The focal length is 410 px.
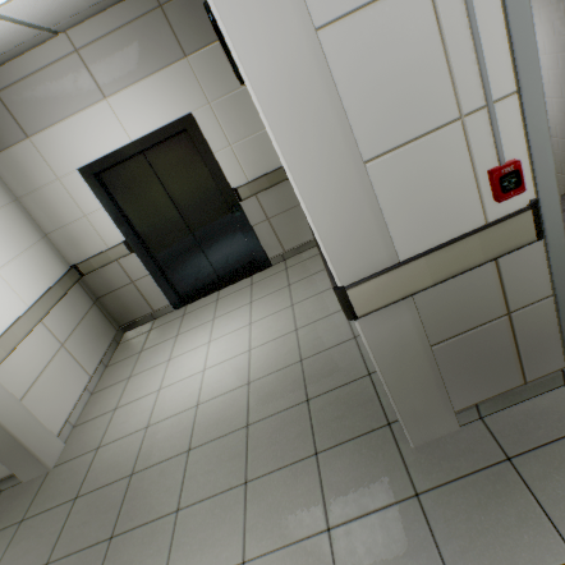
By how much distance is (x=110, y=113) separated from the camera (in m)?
4.73

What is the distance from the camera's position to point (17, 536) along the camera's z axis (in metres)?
3.26

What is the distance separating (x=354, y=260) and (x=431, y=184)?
45 centimetres

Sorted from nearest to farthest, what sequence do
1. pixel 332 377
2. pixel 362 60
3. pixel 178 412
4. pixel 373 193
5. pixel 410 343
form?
pixel 362 60, pixel 373 193, pixel 410 343, pixel 332 377, pixel 178 412

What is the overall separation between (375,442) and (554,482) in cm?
94

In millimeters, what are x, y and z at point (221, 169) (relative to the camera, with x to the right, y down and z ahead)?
(-717, -1366, 5021)

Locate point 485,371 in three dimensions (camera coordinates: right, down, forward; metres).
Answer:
(1.10, 0.48, 2.14)

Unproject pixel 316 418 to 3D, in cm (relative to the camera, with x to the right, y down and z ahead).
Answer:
(25, 96, 285)

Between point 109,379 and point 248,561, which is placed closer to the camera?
point 248,561

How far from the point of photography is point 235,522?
8.03 feet

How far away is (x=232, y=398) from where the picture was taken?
3497mm

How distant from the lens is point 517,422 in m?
2.14

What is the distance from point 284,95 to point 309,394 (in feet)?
7.28

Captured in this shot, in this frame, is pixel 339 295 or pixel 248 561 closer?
pixel 339 295

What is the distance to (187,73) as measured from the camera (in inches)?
181

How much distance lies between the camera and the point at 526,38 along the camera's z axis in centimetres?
146

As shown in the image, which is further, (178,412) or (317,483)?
(178,412)

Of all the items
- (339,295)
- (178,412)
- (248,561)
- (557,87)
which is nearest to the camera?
(339,295)

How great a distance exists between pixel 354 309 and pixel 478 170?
0.80m

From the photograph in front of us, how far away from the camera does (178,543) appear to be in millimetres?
2510

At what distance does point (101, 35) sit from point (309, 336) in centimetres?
380

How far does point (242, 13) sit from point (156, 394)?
140 inches

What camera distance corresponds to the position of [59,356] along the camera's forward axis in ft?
15.0
